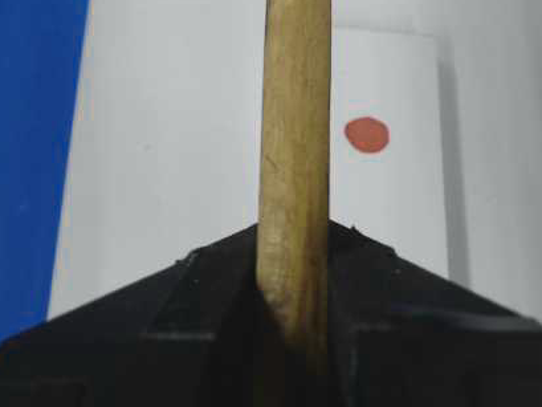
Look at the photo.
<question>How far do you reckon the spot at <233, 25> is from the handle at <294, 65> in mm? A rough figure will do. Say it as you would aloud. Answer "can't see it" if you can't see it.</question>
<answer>two hundred seventy millimetres</answer>
